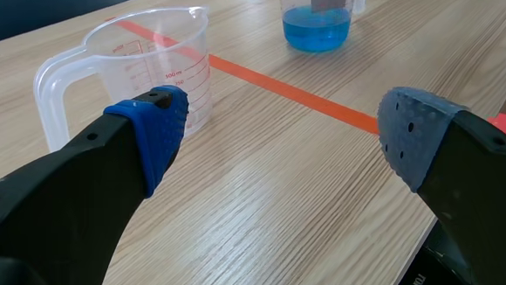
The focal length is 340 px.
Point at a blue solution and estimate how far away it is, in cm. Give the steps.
Pixel: (311, 31)
Opposite edges: (284, 27), (348, 31)
Apparent size = √((348 - 284)² + (31 - 27)²) = 64 px
Physical size ≈ 7.3 cm
Distance from the camera = focal length × physical size / apparent size = 340 × 7.3 / 64 = 38.8 cm
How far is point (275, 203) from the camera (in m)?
0.221
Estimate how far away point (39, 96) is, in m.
0.224
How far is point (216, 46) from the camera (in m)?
0.432
